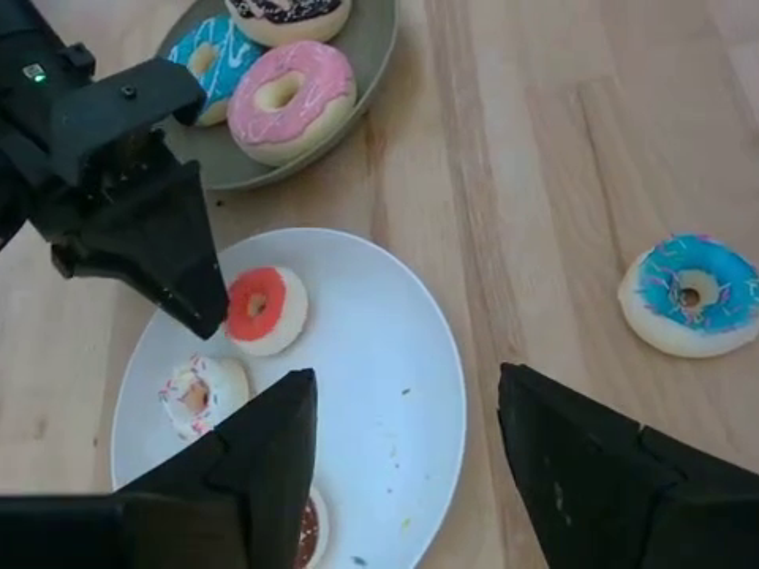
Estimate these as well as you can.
Query: distance from fingertips to the white plate at (377, 346), in inches?
Result: Something like 5.7 inches.
Query: Which is closer, the white-and-pink sprinkled donut at (296, 94) or the small blue donut at (690, 258), to the gripper fingertips?
Result: The closer one is the small blue donut.
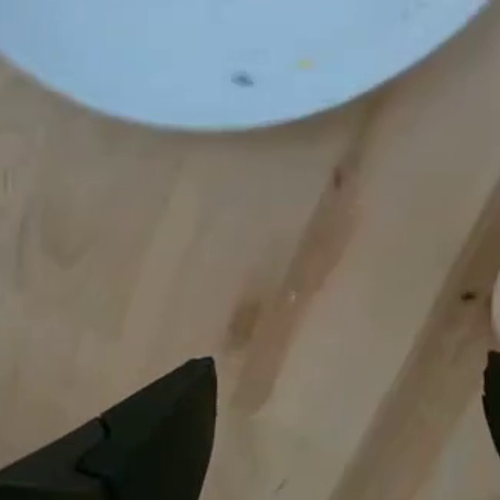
Query: distance from fingertips to the white plate at (178, 63), in inches?
Result: Something like 3.9 inches.
